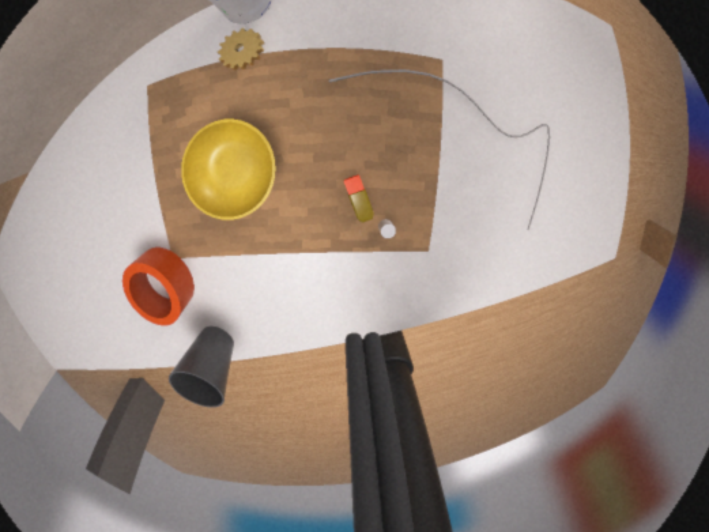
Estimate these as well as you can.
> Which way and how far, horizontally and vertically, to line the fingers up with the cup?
Left by 18 centimetres, down by 18 centimetres.
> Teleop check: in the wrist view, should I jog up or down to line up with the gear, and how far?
Up by 18 centimetres.
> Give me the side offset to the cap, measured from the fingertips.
Right by 5 centimetres.
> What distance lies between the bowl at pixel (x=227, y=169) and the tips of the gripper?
Approximately 25 centimetres.
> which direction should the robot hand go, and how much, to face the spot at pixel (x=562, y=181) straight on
Right by 33 centimetres, up by 7 centimetres.
